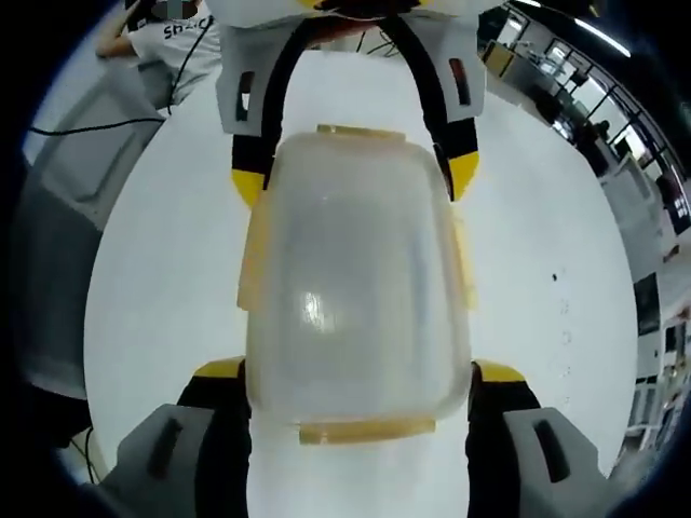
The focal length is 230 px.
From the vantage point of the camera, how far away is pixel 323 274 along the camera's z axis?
129 mm

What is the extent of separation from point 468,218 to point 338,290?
0.168 meters

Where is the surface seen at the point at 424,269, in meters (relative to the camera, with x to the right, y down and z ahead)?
(0.044, 0.004, 0.137)

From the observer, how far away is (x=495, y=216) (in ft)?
0.736

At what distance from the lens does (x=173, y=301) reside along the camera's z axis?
15.0 cm

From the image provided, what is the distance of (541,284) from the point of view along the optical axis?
20.4 centimetres

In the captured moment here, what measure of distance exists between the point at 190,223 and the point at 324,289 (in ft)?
0.510

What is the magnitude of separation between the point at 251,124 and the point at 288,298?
0.094 meters

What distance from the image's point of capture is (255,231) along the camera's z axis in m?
0.125

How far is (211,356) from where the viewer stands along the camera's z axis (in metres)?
0.142

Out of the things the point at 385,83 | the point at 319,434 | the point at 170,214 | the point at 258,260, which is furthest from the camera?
the point at 385,83

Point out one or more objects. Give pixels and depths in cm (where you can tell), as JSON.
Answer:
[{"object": "white shirt", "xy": [174, 42]}, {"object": "end latch", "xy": [368, 431], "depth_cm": 9.7}, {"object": "table", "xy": [162, 291], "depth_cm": 15.1}]

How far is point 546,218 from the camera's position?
0.808 feet

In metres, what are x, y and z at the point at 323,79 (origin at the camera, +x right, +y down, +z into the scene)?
(-0.049, -0.299, 0.282)

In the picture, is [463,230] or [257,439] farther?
[463,230]

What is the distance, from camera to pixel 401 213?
145 mm

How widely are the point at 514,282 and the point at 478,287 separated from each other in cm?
5.4

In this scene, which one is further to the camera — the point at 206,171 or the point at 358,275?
the point at 206,171
